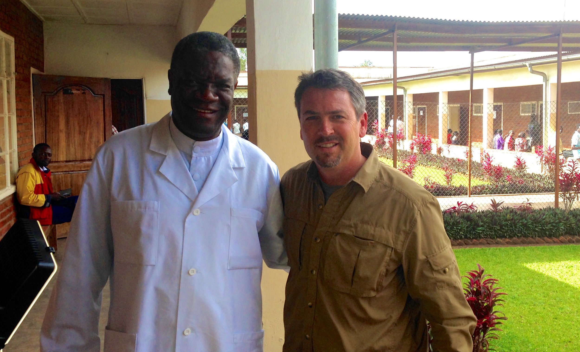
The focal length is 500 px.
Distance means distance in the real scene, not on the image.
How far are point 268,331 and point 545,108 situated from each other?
40.0 ft

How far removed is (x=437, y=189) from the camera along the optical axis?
472 inches

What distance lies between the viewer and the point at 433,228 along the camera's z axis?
168 cm

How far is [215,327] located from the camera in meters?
1.64

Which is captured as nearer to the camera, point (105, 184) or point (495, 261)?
point (105, 184)

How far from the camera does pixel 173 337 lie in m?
1.61

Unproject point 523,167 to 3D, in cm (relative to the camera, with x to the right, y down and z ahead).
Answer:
(602, -22, 1302)

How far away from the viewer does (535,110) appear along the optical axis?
19.6 meters

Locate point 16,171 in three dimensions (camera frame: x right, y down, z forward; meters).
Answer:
(-3.53, -0.06, 6.50)

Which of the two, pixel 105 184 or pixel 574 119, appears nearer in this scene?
pixel 105 184

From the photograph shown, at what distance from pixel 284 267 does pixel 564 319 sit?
425 cm

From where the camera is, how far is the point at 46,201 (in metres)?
6.23

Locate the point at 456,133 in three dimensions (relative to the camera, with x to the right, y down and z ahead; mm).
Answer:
(7452, -1919, 22594)

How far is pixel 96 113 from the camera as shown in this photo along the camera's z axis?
7949 mm

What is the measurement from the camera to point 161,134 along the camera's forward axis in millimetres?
1804

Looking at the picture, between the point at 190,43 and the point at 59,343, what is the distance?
1081 millimetres

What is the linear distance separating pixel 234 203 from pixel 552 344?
3943 millimetres

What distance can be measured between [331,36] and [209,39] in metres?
0.96

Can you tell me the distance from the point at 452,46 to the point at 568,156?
8.10 meters

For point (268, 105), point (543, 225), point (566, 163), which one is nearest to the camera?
point (268, 105)

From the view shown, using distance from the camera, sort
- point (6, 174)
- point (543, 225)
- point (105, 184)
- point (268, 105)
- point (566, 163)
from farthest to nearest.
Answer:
point (566, 163) → point (543, 225) → point (6, 174) → point (268, 105) → point (105, 184)

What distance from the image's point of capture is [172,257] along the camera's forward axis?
1622mm
